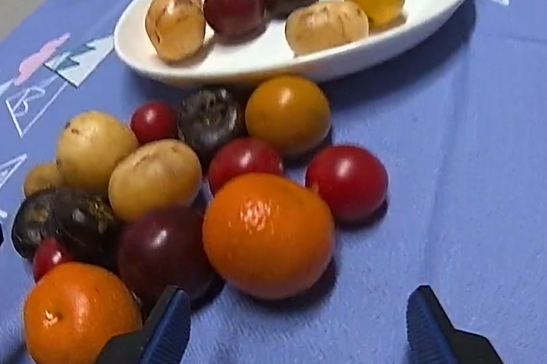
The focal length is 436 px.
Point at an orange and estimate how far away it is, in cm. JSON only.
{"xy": [268, 233], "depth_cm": 13.5}
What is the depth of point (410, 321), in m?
0.117
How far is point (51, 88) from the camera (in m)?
0.336
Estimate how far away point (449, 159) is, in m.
0.184
